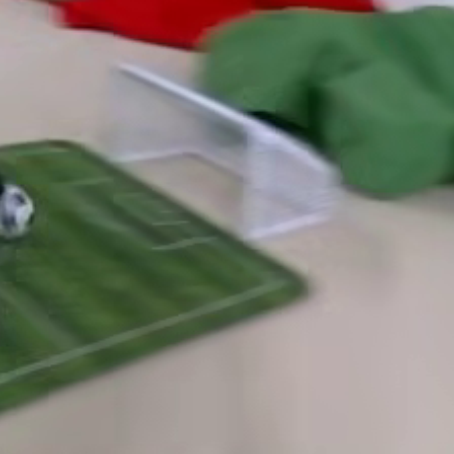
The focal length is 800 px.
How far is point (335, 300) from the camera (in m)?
0.346
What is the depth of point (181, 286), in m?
0.332
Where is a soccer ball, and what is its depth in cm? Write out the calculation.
Position in the image: (9, 213)
Edges: (0, 235), (22, 190)
Apparent span = sqrt((22 - 0)^2 + (235 - 190)^2) = 50 px
Actual span ≈ 2.0 cm
Distance = focal length * actual span / apparent span = 800 * 2.0 / 50 = 32.0 cm
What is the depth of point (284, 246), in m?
0.389
